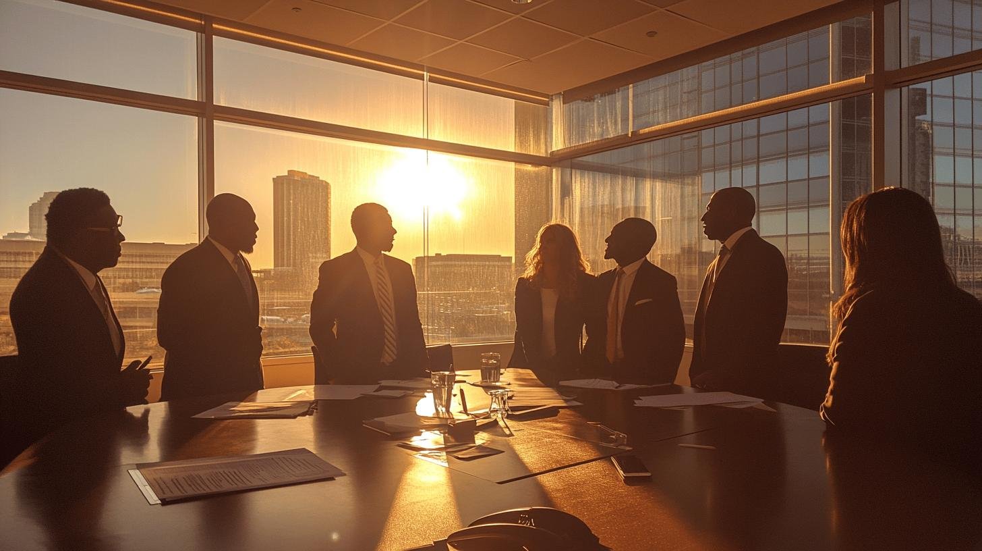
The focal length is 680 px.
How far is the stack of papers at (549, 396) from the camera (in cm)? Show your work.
Opposite edges: (509, 402), (581, 403)
Physical size across the line of sight ≈ 26.3 cm
Size in the image = √((581 − 509)² + (403 − 402)²) = 72 px
Distance = focal length × physical size ÷ size in the image = 680 × 26.3 ÷ 72 = 248.4 cm
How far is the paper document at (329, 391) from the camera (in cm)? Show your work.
Opposite edges: (286, 393), (373, 392)
Physical size across the line of sight ≈ 33.7 cm
Size in the image = √((373 − 286)² + (393 − 392)²) = 87 px
Distance = focal length × physical size ÷ size in the image = 680 × 33.7 ÷ 87 = 263.4 cm
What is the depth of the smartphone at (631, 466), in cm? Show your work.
Opposite edges: (610, 457), (651, 475)
Physical size across the line of sight ≈ 9.9 cm
Size in the image = √((651 − 610)² + (475 − 457)²) = 45 px
Distance = focal length × physical size ÷ size in the image = 680 × 9.9 ÷ 45 = 149.6 cm
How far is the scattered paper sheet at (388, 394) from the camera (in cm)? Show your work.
Opposite edges: (364, 394), (412, 394)
Physical size across the line of sight ≈ 18.0 cm
Size in the image = 412 − 364 = 48 px
Distance = focal length × physical size ÷ size in the image = 680 × 18.0 ÷ 48 = 255.0 cm
